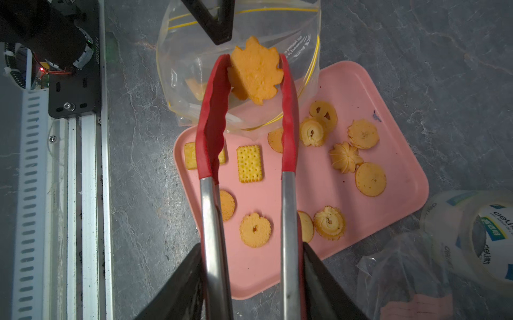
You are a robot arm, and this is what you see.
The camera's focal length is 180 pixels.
- Guess the length of the cracker near <248, 154>. Give it in cm. Answer in JSON.
- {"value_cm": 4.7}
- How wide does the hand have to open to take the cracker near <248, 154>? Give it in cm. Answer in JSON.
- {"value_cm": 3.3}
